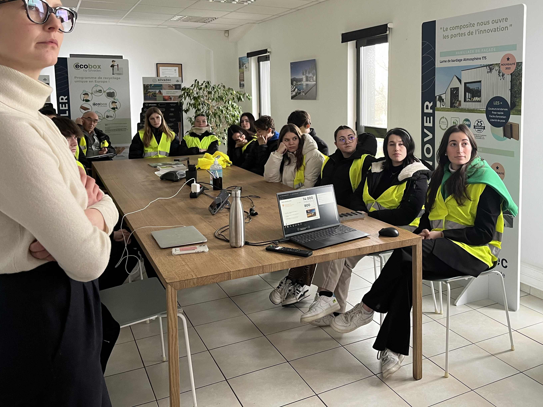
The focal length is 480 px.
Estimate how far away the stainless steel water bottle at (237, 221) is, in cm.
227.7
